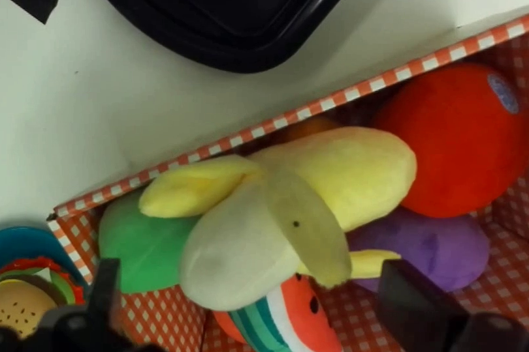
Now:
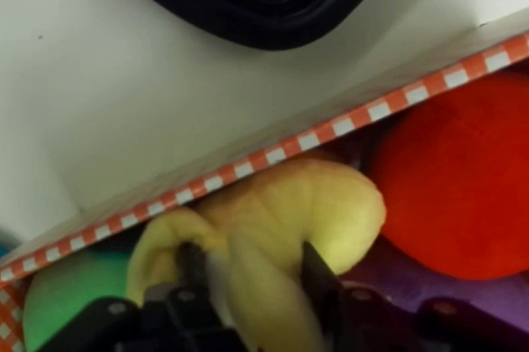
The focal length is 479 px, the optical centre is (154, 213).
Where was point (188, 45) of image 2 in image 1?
[187, 70]
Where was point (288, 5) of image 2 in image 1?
[259, 38]
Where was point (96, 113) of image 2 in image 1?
[120, 126]
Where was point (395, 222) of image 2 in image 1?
moved
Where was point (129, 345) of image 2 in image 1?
on the gripper
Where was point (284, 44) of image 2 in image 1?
[256, 68]
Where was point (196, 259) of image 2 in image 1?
moved
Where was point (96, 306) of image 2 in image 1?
on the gripper
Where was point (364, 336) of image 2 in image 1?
on the gripper
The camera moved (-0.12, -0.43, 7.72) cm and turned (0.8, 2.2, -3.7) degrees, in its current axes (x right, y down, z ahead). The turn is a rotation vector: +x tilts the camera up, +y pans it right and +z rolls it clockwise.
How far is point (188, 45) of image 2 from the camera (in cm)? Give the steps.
Same point in image 1: (187, 70)
Lens distortion: small
Corrected for the turn = (187, 70) rotated by (-0.8, -2.2, 3.7) degrees = (177, 79)
Disparity in y = 79 - 45 = 34 px
Pixels from centre = 79 - 213 = -134 px
Depth = (focal length * move down - pixels from centre * move ahead) / disparity = (479 * (-0.43) - (-134) * 7.72) / 34 = (-205.97 - (-1034.48)) / 34 = 828.51 / 34 = 24.4 cm
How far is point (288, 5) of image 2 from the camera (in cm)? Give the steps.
Same point in image 1: (259, 38)
Lens distortion: small
Corrected for the turn = (259, 38) rotated by (-0.8, -2.2, 3.7) degrees = (250, 53)
Disparity in y = 53 - 5 = 48 px
Pixels from centre = 53 - 213 = -160 px
Depth = (focal length * move down - pixels from centre * move ahead) / disparity = (479 * (-0.43) - (-160) * 7.72) / 48 = (-205.97 - (-1235.2)) / 48 = 1029.23 / 48 = 21.4 cm
